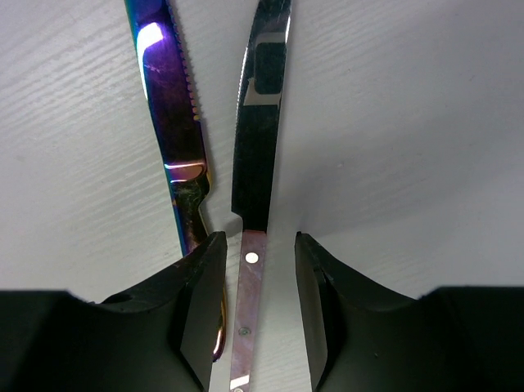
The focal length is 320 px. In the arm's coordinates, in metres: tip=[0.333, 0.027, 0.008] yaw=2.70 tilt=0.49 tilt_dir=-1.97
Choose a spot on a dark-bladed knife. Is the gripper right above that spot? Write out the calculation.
Dark-bladed knife: pixel (261, 122)
Going straight down, the gripper lands at: (259, 238)
Error right in the picture ≈ 0.001 m
Error up in the picture ≈ 0.054 m
Picture right, in the arm's axes = (cos(yaw), sin(yaw)) = (cos(2.70), sin(2.70)) = (-0.904, 0.427)
Picture up, in the arm's axes = (-sin(yaw), cos(yaw)) = (-0.427, -0.904)
Move = error right × picture right + error up × picture up = 0.001 × (-0.904, 0.427) + 0.054 × (-0.427, -0.904) = (-0.024, -0.048) m
New position = tip + move = (0.333, 0.027) + (-0.024, -0.048) = (0.309, -0.021) m
Distance to move = √((-0.024)² + (-0.048)²) = 0.054 m
Lined up (within 0.02 m)? 0.054 ≥ 0.02, so no
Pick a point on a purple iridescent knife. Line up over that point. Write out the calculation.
Purple iridescent knife: pixel (172, 122)
Going straight down, the gripper lands at: (259, 238)
Error right in the picture ≈ -0.035 m
Error up in the picture ≈ 0.054 m
Picture right, in the arm's axes = (cos(yaw), sin(yaw)) = (cos(2.70), sin(2.70)) = (-0.904, 0.427)
Picture up, in the arm's axes = (-sin(yaw), cos(yaw)) = (-0.427, -0.904)
Move = error right × picture right + error up × picture up = -0.035 × (-0.904, 0.427) + 0.054 × (-0.427, -0.904) = (0.009, -0.064) m
New position = tip + move = (0.333, 0.027) + (0.009, -0.064) = (0.342, -0.037) m
Distance to move = √(0.009² + (-0.064)²) = 0.065 m
Lined up before moving (within 0.02 m)? 0.065 ≥ 0.02, so no
